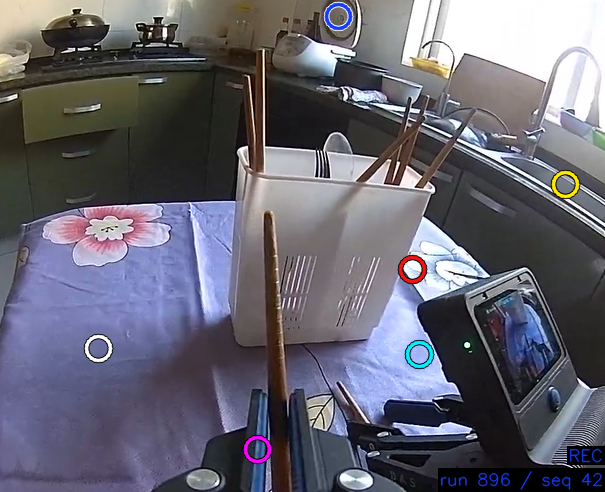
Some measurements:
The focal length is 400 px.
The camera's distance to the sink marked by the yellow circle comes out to 102.2 centimetres.
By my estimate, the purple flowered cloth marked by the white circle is 29.3 centimetres from the camera.
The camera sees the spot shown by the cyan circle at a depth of 36.2 centimetres.
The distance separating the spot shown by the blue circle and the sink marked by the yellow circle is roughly 117.8 centimetres.
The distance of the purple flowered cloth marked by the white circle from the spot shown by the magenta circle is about 26.5 centimetres.
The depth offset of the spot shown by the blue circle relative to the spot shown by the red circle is 108.5 centimetres.
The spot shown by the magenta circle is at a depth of 8.4 centimetres.
